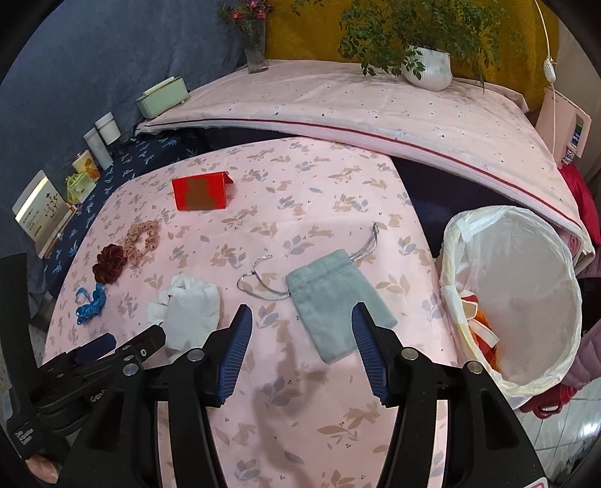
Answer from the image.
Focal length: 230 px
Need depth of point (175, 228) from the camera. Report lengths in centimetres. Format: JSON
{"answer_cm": 31.6}
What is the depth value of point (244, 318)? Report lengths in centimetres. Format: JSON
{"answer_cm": 11.0}
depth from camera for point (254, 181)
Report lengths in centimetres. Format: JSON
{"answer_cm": 34.8}
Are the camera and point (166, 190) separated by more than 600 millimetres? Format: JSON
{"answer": false}
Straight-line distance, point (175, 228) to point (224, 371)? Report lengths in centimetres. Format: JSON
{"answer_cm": 30.3}
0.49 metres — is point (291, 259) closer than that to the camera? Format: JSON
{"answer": true}
